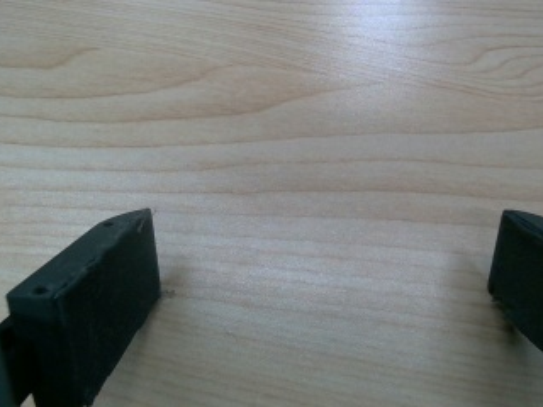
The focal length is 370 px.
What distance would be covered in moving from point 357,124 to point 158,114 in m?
0.068

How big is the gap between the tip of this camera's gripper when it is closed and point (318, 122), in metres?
0.036

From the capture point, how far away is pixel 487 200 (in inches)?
4.24

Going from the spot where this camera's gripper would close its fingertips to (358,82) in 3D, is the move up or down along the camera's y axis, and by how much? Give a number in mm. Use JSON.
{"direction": "up", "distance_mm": 50}

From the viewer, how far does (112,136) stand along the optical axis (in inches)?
4.95

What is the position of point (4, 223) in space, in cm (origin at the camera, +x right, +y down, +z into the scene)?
(-7.9, 0.6, 11.3)

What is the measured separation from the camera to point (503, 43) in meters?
0.138

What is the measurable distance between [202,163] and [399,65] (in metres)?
0.082

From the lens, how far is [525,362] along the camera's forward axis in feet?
0.285

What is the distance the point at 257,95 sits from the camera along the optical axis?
0.131m

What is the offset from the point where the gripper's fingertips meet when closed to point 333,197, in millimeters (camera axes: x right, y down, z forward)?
(3, -8, -1)

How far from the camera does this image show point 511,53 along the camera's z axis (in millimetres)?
135

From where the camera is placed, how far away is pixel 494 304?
94 millimetres

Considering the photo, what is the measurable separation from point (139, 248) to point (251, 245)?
0.034 metres

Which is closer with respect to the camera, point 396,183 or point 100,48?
point 396,183

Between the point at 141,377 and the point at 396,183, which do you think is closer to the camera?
the point at 141,377

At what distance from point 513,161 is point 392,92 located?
46 mm

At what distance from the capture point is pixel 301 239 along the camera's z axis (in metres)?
0.105

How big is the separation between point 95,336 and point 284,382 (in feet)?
0.148

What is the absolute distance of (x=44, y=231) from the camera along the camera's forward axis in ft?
0.364

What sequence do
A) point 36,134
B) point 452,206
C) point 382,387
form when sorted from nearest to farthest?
point 382,387 < point 452,206 < point 36,134

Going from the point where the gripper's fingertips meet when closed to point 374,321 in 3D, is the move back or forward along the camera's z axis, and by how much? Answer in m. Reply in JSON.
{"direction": "back", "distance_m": 0.018}

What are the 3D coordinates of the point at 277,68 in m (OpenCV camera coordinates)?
(0.002, -0.050, 0.137)

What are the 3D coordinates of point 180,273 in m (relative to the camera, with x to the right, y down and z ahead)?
(-0.025, 0.019, 0.103)

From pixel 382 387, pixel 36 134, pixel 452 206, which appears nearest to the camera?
pixel 382 387

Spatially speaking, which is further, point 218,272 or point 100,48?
point 100,48
